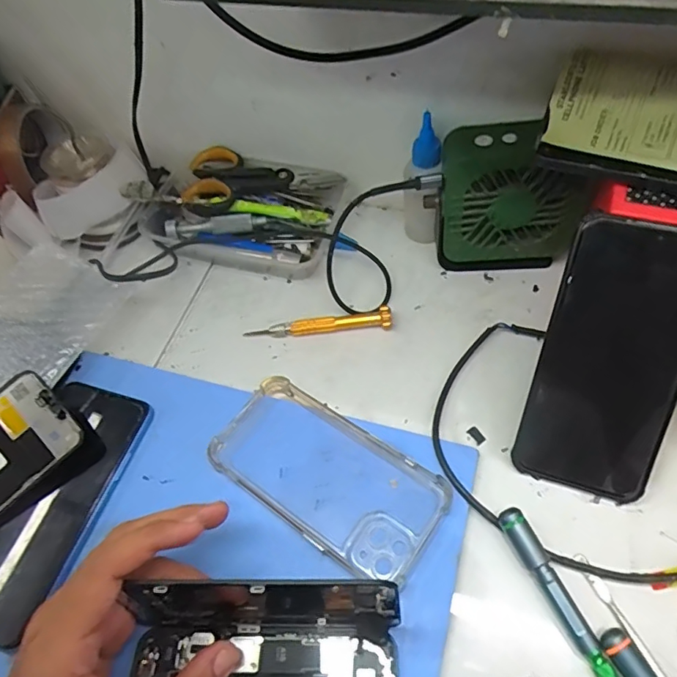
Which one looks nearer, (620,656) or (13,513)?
(620,656)

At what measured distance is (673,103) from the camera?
29.5cm

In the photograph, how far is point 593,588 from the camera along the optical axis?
293 millimetres

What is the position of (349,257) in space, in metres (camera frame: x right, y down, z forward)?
(0.010, -0.069, 0.444)

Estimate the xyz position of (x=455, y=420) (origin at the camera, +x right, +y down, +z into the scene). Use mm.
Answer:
(80, 57, 357)

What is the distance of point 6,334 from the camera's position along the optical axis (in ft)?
1.229

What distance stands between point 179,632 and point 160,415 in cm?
14.2

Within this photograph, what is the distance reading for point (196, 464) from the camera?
349mm

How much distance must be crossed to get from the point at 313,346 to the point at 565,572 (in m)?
0.222

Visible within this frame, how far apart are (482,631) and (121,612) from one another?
195 millimetres

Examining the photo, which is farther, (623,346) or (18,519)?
(18,519)

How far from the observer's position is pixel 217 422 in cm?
36.5

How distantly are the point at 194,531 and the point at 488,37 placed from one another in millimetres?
355

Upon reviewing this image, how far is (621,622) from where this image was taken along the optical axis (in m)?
0.283

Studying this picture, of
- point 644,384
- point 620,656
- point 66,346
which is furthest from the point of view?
point 66,346

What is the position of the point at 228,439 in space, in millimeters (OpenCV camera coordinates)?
(-75, 69, 355)

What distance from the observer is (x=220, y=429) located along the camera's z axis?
0.361 meters

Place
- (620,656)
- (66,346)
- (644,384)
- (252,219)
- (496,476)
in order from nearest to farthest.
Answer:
(620,656) < (644,384) < (496,476) < (66,346) < (252,219)

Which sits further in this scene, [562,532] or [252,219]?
[252,219]

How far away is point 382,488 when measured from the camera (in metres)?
0.328

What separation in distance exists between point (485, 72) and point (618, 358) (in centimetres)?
21.4

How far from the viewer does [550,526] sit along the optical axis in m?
0.315

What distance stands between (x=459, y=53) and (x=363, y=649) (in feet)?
1.243
